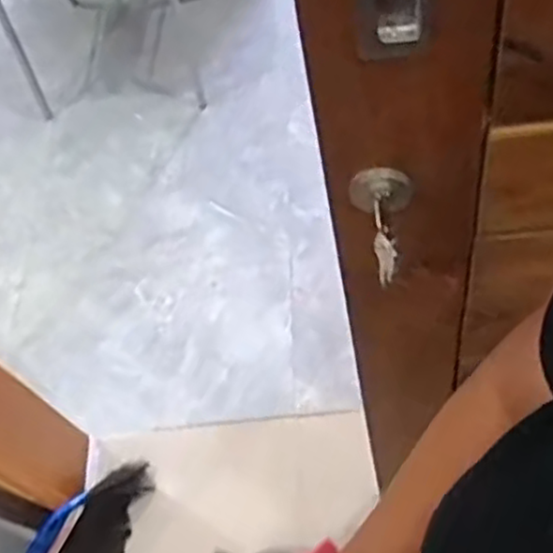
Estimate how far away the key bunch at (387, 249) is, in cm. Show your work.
Edge pixels: (375, 201), (391, 283)
Physical size ≈ 6.1 cm
Apparent size = √((391 - 375)² + (283 - 201)²) = 84 px
Focal length ≈ 720 px
Depth = focal length × physical size / apparent size = 720 × 6.1 / 84 = 52.3 cm
